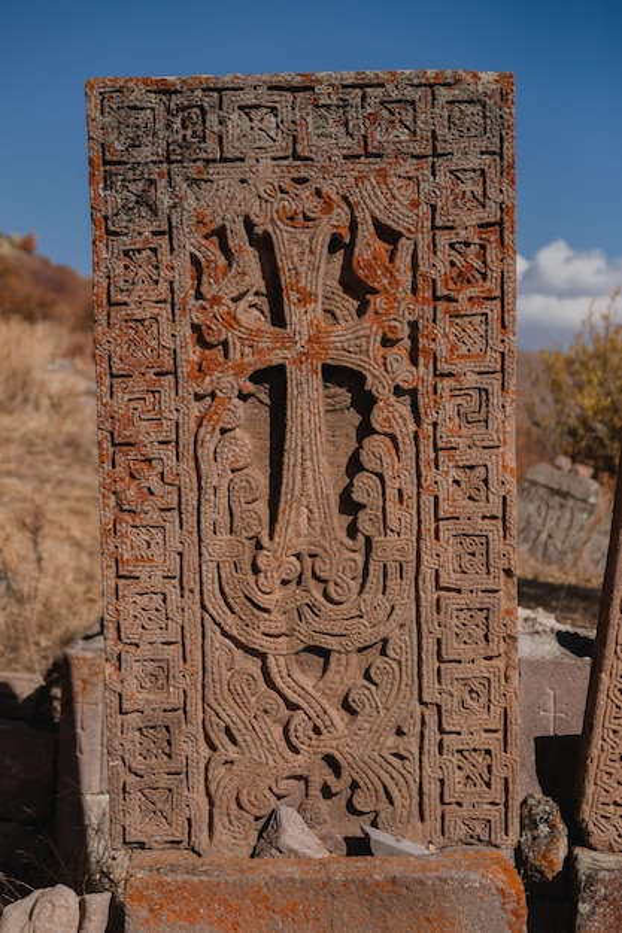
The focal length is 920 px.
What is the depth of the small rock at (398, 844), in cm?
260.9
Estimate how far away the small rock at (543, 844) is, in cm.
284.8
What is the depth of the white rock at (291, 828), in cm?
263.5
